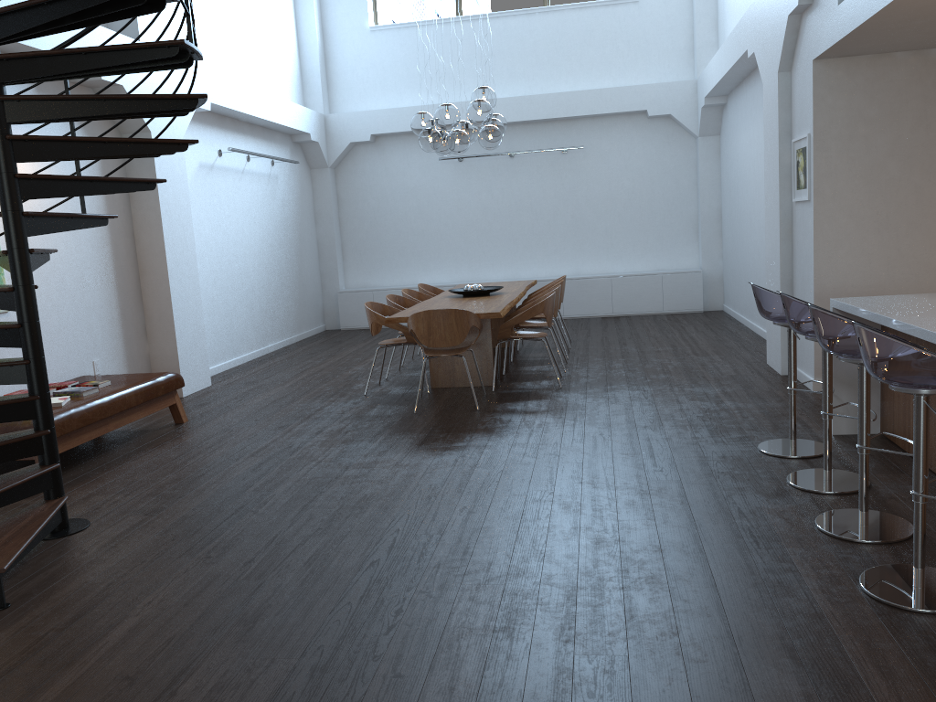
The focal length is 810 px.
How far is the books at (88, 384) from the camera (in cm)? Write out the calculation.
Edge pixels: (70, 386), (110, 383)
Real size ≈ 30.6 cm
Size in pixels = sqrt((110 - 70)^2 + (386 - 383)^2) = 40 px
Depth = focal length * real size / size in pixels = 810 * 30.6 / 40 = 619.6 cm
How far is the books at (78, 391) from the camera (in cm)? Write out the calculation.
Edge pixels: (52, 392), (97, 391)
Real size ≈ 32.2 cm
Size in pixels = sqrt((97 - 52)^2 + (392 - 391)^2) = 45 px
Depth = focal length * real size / size in pixels = 810 * 32.2 / 45 = 579.6 cm
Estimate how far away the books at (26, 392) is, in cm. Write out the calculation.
Edge pixels: (7, 393), (53, 390)
Real size ≈ 33.6 cm
Size in pixels = sqrt((53 - 7)^2 + (393 - 390)^2) = 46 px
Depth = focal length * real size / size in pixels = 810 * 33.6 / 46 = 591.7 cm
